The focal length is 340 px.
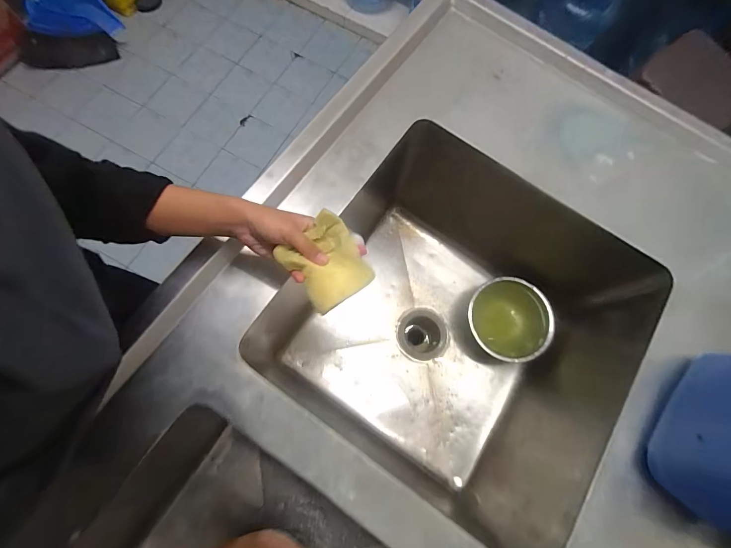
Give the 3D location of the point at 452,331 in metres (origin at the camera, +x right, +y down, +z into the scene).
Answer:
(0.191, 0.128, 0.759)

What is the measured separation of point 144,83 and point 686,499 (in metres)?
2.030

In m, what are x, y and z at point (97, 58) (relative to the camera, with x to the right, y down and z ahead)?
(-1.236, -0.993, 1.588)

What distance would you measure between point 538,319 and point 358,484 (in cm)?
51.1

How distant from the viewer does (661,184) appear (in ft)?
1.765

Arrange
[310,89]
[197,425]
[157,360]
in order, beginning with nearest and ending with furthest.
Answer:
1. [157,360]
2. [197,425]
3. [310,89]

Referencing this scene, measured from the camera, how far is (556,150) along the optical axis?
1.801 feet

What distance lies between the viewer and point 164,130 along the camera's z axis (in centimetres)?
141.7

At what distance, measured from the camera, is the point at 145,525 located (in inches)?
19.17

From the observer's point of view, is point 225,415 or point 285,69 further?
point 285,69

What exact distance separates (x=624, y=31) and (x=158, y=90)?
188.2 cm

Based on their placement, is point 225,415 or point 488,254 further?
point 488,254

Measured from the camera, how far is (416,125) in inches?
21.75

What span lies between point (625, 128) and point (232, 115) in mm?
1434

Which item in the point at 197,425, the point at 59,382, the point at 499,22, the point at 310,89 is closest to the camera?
the point at 59,382

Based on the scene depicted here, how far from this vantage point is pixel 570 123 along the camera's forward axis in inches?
21.97

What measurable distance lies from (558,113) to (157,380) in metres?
0.700

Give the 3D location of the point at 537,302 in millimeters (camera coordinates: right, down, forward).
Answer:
(361, 60, 723)

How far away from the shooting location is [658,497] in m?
0.410

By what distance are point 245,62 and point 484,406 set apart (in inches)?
65.82

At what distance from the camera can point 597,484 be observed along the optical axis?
421 millimetres

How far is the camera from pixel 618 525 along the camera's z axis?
0.411 metres
